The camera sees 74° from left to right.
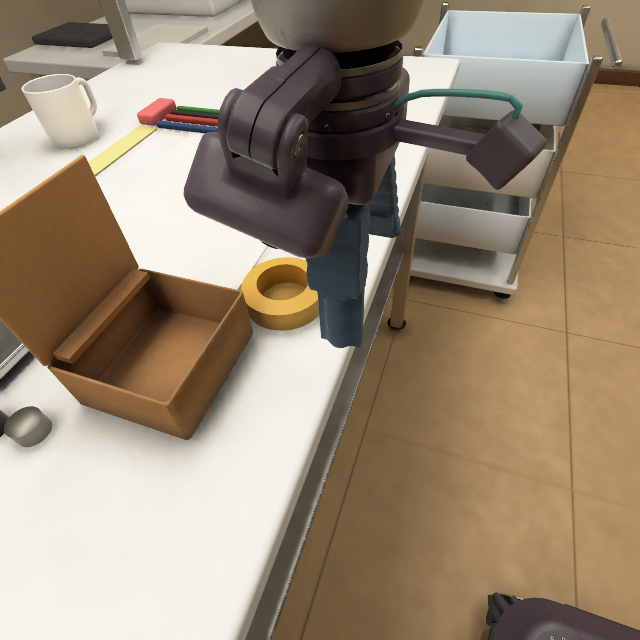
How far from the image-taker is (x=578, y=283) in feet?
5.639

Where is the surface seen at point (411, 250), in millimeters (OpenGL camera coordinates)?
(281, 214, -1295)

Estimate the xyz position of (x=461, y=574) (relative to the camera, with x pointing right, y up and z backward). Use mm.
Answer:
(356, -641, -1060)

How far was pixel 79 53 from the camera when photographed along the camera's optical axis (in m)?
1.608

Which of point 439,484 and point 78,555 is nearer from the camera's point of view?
point 78,555

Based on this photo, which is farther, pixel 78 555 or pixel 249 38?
pixel 249 38

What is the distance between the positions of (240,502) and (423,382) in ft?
3.914

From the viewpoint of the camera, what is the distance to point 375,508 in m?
1.176

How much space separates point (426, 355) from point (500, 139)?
1.376 meters

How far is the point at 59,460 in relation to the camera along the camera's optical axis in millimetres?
357

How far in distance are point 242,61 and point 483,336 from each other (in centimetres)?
118.1

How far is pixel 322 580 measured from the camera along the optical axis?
1067mm

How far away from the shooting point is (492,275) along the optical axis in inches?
64.23

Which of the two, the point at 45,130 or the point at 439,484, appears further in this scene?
the point at 439,484

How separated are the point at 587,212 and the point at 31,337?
2.343m

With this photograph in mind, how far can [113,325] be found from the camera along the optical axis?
16.07 inches

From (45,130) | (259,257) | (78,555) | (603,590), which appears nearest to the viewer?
(78,555)

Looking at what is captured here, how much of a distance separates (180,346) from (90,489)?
14.8 cm

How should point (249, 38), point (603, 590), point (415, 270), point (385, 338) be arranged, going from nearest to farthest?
1. point (603, 590)
2. point (385, 338)
3. point (415, 270)
4. point (249, 38)

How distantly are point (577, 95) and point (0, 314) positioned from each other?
1.344 meters

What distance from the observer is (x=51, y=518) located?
12.80 inches

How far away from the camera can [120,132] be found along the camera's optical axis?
786mm

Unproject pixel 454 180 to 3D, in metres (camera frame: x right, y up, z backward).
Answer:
(0.446, 0.463, -1.398)
